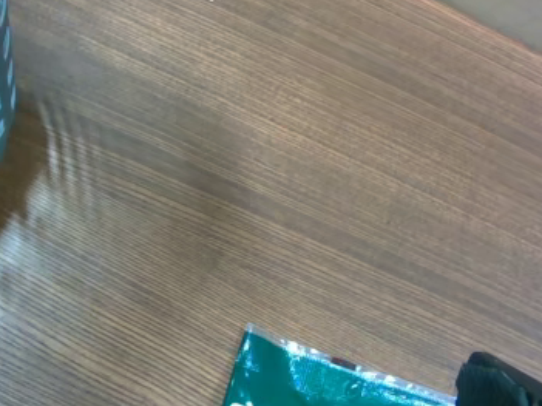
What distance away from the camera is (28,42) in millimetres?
325

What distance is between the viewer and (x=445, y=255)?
0.355 m

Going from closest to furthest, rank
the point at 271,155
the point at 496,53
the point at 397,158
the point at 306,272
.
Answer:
the point at 306,272, the point at 271,155, the point at 397,158, the point at 496,53

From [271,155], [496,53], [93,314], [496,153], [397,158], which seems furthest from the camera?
[496,53]

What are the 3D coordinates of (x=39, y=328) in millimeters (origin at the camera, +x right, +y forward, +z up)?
(-129, 265, -70)

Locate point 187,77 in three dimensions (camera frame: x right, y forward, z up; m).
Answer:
(-0.059, 0.349, 0.088)

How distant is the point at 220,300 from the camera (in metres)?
0.300

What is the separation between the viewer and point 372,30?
41.0 centimetres

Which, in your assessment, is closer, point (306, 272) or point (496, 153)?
point (306, 272)

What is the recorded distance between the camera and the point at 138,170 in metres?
0.314

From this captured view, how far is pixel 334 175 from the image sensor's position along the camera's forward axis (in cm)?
35.3

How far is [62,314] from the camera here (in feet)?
0.889

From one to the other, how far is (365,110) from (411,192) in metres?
0.068

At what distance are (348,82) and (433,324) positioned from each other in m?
0.181

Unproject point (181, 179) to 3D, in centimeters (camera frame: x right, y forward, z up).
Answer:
(-5.8, 32.0, 1.5)

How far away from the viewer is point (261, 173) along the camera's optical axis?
0.338m

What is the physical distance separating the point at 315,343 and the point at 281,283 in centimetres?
4.1

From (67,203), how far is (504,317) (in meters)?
0.291

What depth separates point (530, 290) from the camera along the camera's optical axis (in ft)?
1.192

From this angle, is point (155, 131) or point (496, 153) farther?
point (496, 153)

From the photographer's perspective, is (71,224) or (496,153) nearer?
(71,224)

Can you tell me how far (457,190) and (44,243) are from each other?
0.930 ft

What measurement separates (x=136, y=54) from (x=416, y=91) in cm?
21.2
